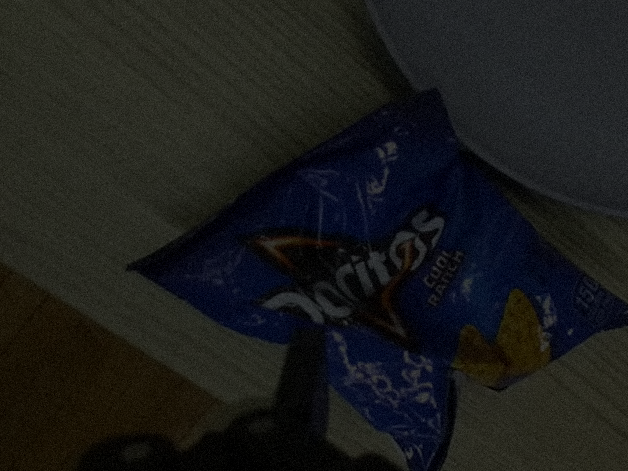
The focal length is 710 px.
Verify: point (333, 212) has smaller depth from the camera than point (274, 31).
Yes
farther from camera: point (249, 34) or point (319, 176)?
Between point (249, 34) and point (319, 176), the object deeper in the scene is point (249, 34).
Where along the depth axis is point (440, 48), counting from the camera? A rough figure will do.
The camera depth at point (440, 48) is 10 in.
